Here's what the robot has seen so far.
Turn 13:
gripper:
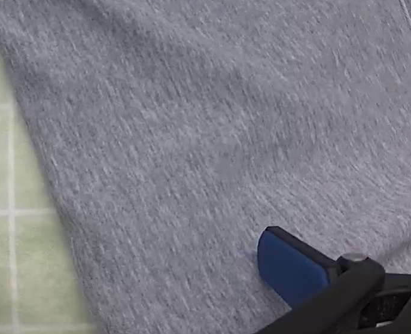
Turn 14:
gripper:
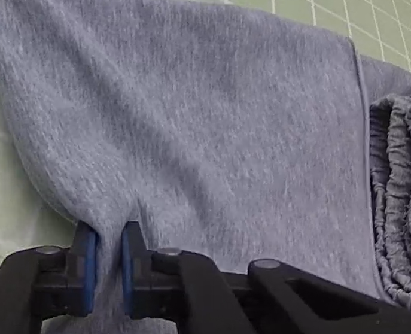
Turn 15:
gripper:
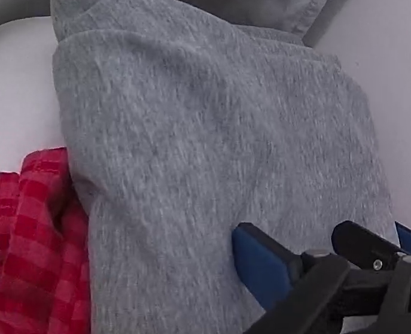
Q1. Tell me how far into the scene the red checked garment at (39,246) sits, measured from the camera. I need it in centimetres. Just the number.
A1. 14.3

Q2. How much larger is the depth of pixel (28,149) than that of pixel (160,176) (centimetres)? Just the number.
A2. 5.4

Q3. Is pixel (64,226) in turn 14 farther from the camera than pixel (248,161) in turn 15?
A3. Yes

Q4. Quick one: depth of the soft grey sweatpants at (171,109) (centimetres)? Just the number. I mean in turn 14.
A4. 21.5

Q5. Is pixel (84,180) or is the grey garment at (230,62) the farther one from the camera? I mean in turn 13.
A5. grey garment at (230,62)

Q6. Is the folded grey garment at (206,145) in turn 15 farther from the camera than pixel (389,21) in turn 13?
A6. No

